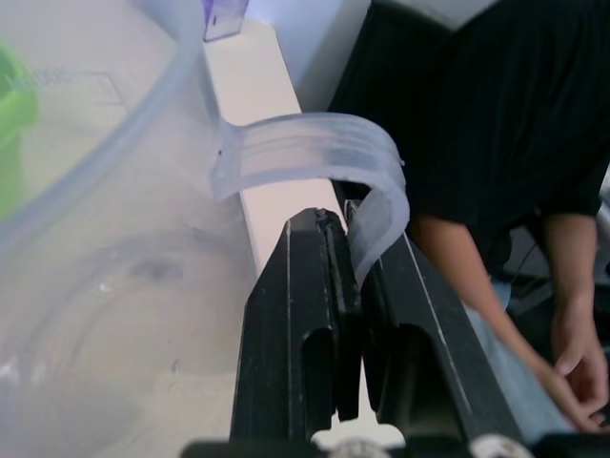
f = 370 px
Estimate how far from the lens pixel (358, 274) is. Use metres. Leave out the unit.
0.066
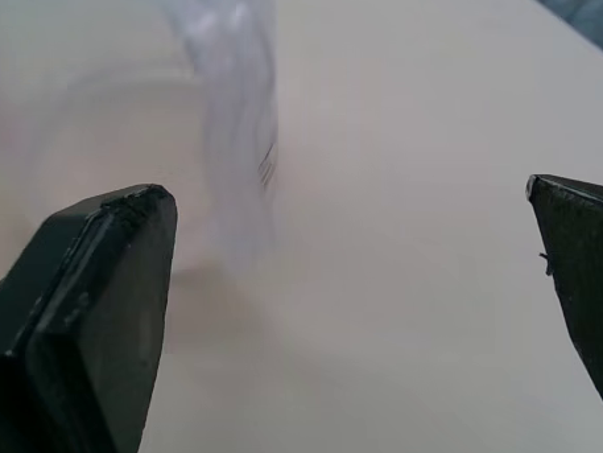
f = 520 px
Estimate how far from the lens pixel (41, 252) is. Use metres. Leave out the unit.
0.065
